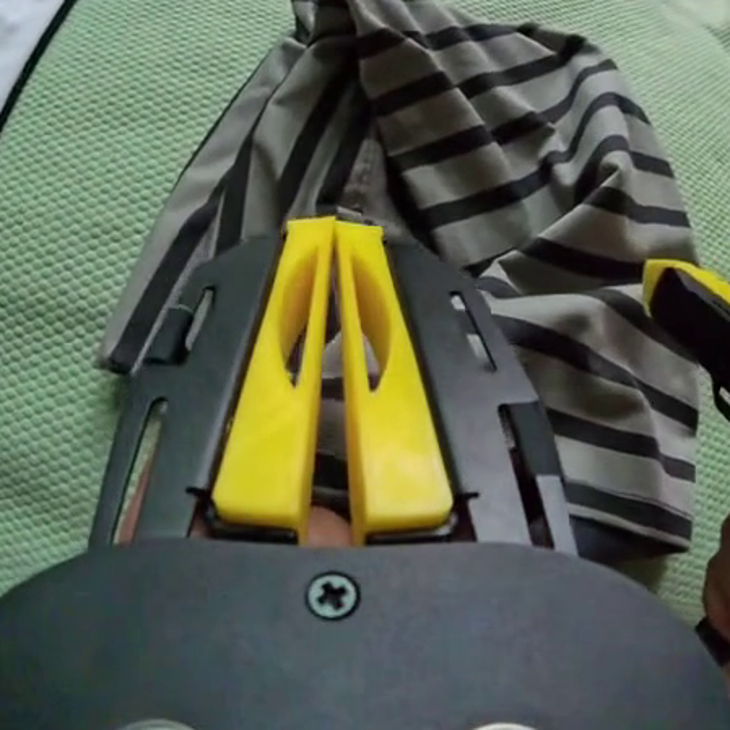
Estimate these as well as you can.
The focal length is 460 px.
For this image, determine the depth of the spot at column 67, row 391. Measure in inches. Around 8.4 inches.
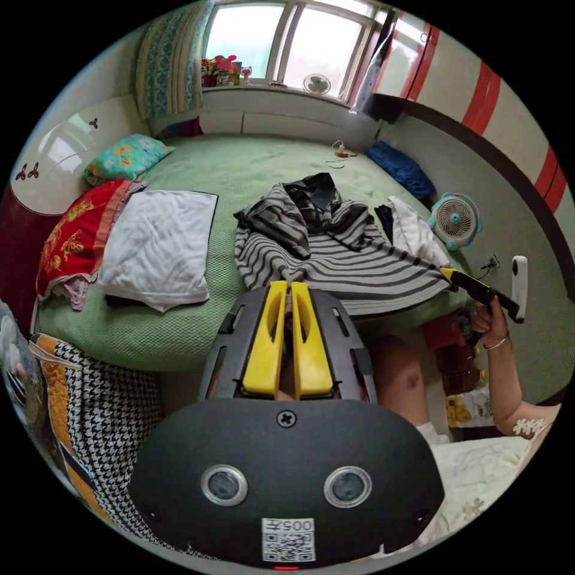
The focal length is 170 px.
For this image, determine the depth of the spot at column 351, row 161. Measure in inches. Around 38.6 inches.
